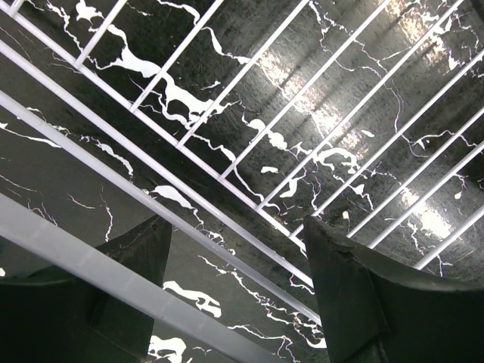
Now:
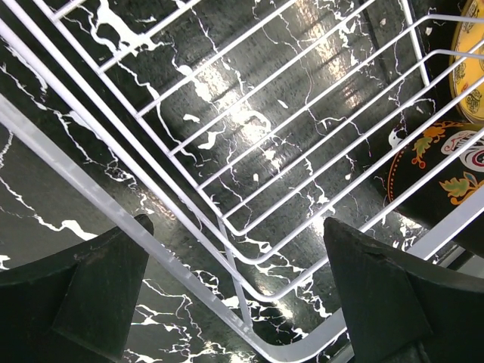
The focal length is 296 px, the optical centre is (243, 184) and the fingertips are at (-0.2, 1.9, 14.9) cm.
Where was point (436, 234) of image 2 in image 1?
out of view
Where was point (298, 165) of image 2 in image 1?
[397, 196]
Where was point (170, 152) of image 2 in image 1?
[258, 206]
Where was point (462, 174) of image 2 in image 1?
out of view
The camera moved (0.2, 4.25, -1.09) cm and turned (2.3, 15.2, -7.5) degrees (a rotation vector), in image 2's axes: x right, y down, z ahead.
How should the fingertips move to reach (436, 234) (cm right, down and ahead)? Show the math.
In image 1: out of view, so can't triangulate
Estimated depth: about 16.4 cm
Right of the camera: about 10.9 cm
Down from the camera: about 2.8 cm
Offset = (right, down, depth) - fingertips = (10.9, 2.8, 16.4) - (-0.2, 1.9, 14.9) = (11.1, 0.9, 1.5) cm
Is that point where the fingertips would close? no
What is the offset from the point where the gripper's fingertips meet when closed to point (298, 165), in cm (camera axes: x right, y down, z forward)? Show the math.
In image 1: (397, 196)
Lens distortion: small
Without the rotation = (397, 196) rotated by (-2.3, -15.2, 7.5) degrees = (305, 220)
Shift in y = 220 - 165 = 55 px
Pixels from centre = 220 - 184 = 36 px
Depth = (focal length * move down - pixels from centre * move ahead) / shift = (296 * 4.25 - 36 * (-1.09)) / 55 = (1258 - (-39.24)) / 55 = 1297.24 / 55 = 23.6 cm
Right of the camera = (x - centre x) * depth / focal length = (298 - 243) * 23.6 / 296 = 4.4 cm
Down from the camera = (y - centre y) * depth / focal length = (165 - 184) * 23.6 / 296 = -1.5 cm
Offset = (right, down, depth) - fingertips = (4.4, -1.5, 23.6) - (-0.2, 1.9, 14.9) = (4.6, -3.4, 8.7) cm
Is that point where the fingertips would close? no
